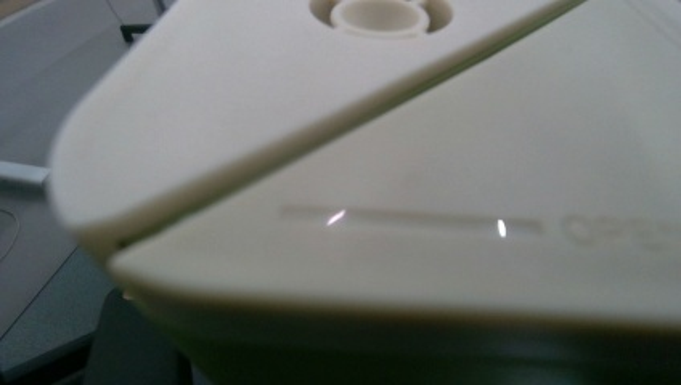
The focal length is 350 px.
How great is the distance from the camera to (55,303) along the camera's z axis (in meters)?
0.142

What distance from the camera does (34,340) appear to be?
0.433 ft

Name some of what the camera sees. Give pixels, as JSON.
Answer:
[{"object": "carton", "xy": [362, 199]}]

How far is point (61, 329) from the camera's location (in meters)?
0.135
